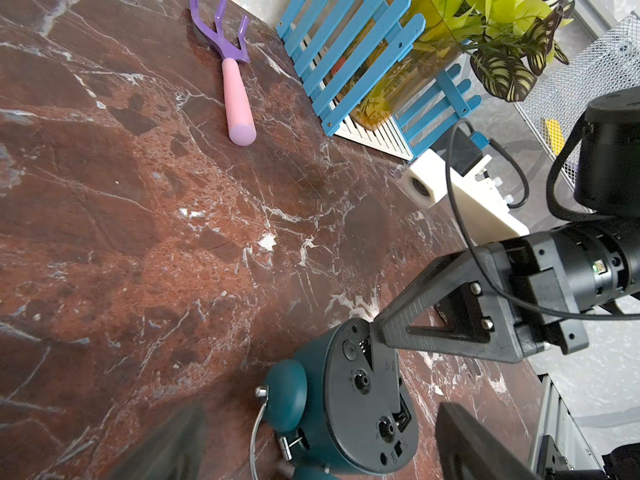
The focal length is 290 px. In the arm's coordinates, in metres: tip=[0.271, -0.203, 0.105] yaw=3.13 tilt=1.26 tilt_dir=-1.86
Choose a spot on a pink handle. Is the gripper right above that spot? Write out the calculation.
Pink handle: at (239, 115)
Going straight down, the gripper lands at: (202, 452)
Error right in the image ≈ -0.040 m, after correcting for the viewing angle (in raw pixels, the point is right of the landing spot)
Error up in the image ≈ 0.245 m
Image right, in the arm's axes = (cos(yaw), sin(yaw)) = (cos(3.13), sin(3.13)) = (-1.000, 0.012)
Image up, in the arm's axes = (-sin(yaw), cos(yaw)) = (-0.012, -1.000)
Move = error right * image right + error up * image up = -0.040 * (-1.000, 0.012) + 0.245 * (-0.012, -1.000) = (0.037, -0.245) m
New position = tip + move = (0.271, -0.203) + (0.037, -0.245) = (0.308, -0.448) m
Length of the move = sqrt(0.037^2 + (-0.245)^2) = 0.248 m
Lined up (within 0.02 m)? 0.248 >= 0.02, so no
